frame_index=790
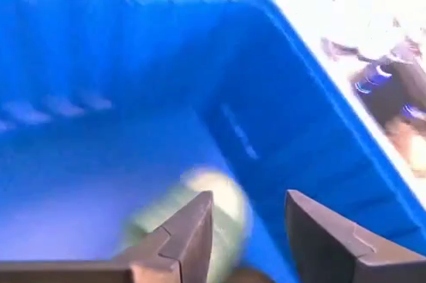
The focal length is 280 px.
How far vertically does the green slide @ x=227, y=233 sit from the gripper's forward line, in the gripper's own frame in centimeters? To line the gripper up with the green slide @ x=227, y=233 in its own frame, it must move 13.1 centimetres down.
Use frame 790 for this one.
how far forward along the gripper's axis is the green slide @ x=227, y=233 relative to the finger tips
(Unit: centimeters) Along the gripper's pointing direction, the green slide @ x=227, y=233 lies ahead of the fingertips by 15.9 centimetres.
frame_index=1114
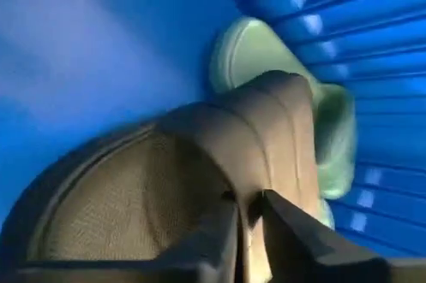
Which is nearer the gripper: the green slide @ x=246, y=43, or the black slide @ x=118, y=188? The jaws are nearer to one of the green slide @ x=246, y=43 and the black slide @ x=118, y=188, namely the black slide.
